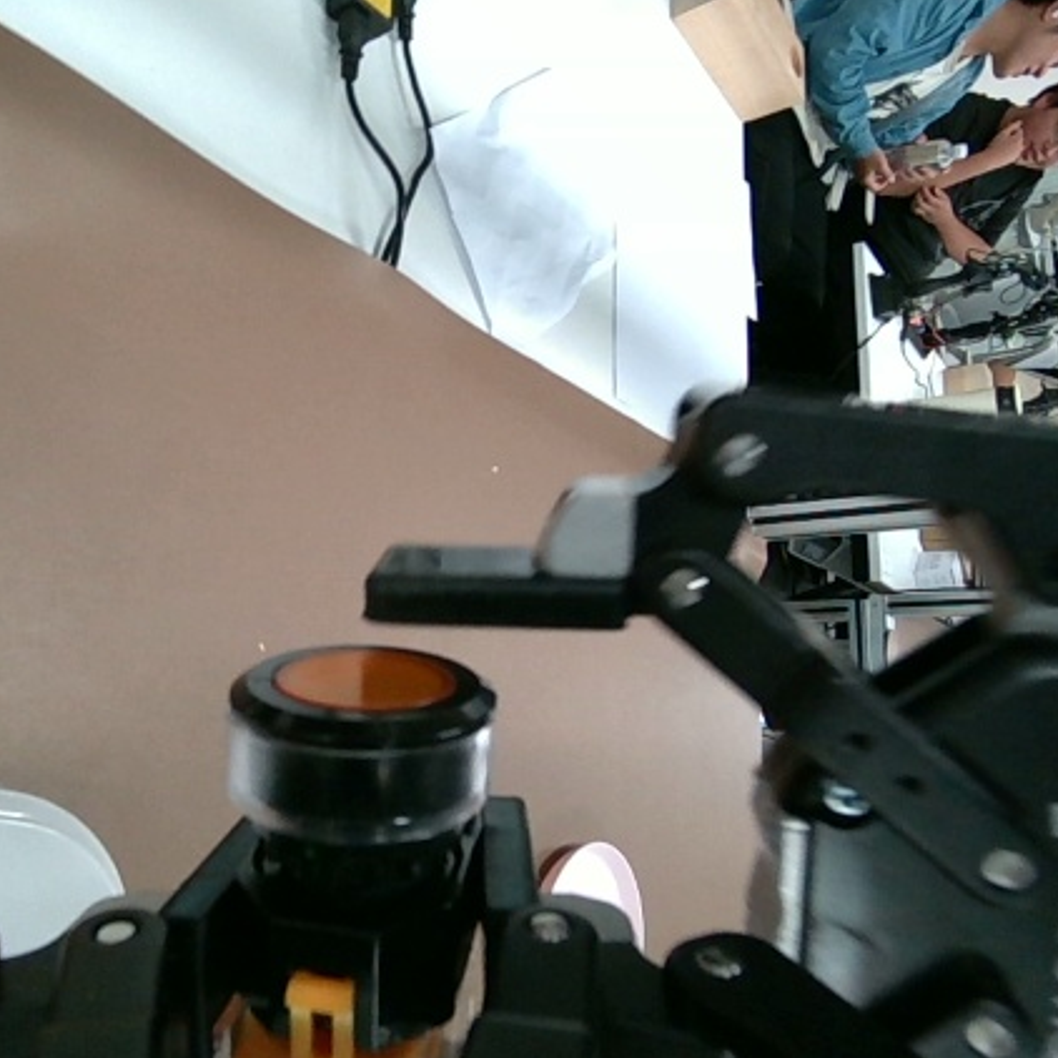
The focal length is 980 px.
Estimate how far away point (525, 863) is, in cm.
13.8
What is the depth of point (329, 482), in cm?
64.2
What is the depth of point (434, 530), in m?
0.727
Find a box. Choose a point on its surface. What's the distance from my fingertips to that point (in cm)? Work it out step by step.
Where the fingertips would meet: pixel (378, 887), depth ≈ 16.4 cm
Box: pixel (728, 13), depth ≈ 123.4 cm
Ahead = object depth − fingertip depth = 123.4 − 16.4 = 107.0 cm
Right of the fingertips ≈ 38.0 cm
Down from the fingertips ≈ -71.0 cm
Total distance = √(ahead² + right² + down²) = √(107.0² + 38.0² + (-71.0)²) = 133.9 cm
